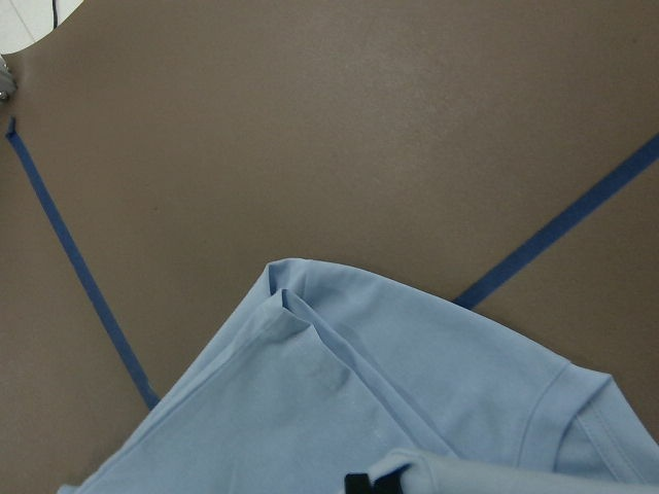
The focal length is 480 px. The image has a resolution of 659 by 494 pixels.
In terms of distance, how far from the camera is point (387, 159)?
0.285m

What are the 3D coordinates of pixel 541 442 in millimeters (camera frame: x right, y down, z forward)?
(102, 95, 230)

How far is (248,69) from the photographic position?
0.329 metres

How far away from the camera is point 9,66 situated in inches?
15.51

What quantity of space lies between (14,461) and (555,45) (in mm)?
424

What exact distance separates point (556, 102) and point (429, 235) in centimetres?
10.2

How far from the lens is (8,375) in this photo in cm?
32.7

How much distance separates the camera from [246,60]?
0.331m

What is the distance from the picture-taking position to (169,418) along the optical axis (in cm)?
28.6

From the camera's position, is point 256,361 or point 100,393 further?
point 100,393

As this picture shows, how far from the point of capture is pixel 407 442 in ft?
0.809

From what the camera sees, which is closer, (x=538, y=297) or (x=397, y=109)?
(x=538, y=297)

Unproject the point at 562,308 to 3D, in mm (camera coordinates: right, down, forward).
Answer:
(117, 32, 241)

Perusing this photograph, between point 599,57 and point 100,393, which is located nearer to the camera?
point 599,57

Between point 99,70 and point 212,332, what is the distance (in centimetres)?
23.1

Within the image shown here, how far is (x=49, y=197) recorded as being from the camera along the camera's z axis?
352 millimetres

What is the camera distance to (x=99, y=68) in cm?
36.9

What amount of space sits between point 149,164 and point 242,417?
0.603 ft

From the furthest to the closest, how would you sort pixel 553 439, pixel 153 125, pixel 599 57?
pixel 153 125 → pixel 599 57 → pixel 553 439

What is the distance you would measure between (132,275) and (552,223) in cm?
26.0

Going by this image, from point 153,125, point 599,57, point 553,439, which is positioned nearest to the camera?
point 553,439

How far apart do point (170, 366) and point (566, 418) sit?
0.223 meters

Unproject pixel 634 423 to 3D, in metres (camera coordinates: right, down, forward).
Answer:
(0.142, 0.083, 0.221)
